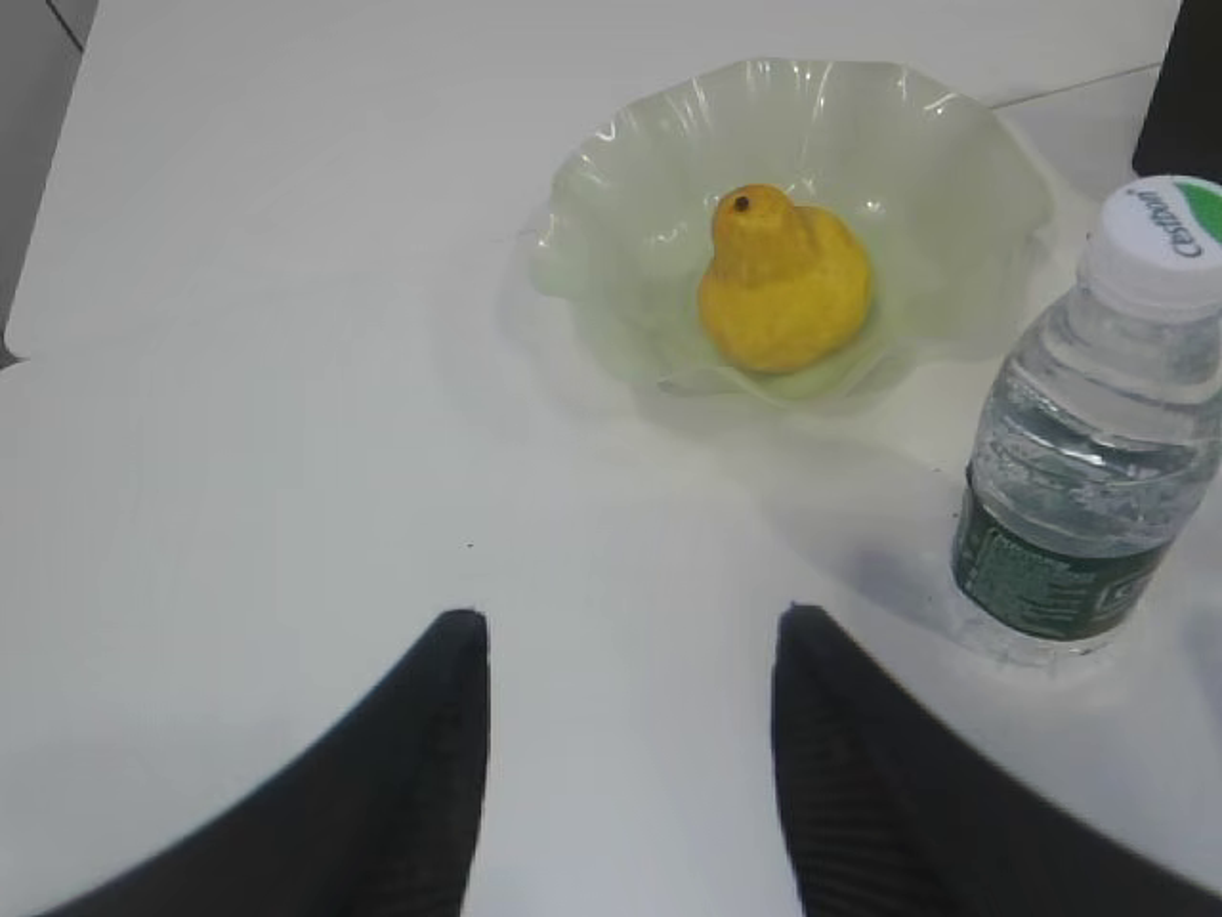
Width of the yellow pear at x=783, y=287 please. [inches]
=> 2.7
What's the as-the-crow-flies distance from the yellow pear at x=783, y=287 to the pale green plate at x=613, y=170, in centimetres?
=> 12.8
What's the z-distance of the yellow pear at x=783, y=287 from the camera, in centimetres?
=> 38.2
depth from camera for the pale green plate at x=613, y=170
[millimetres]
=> 465
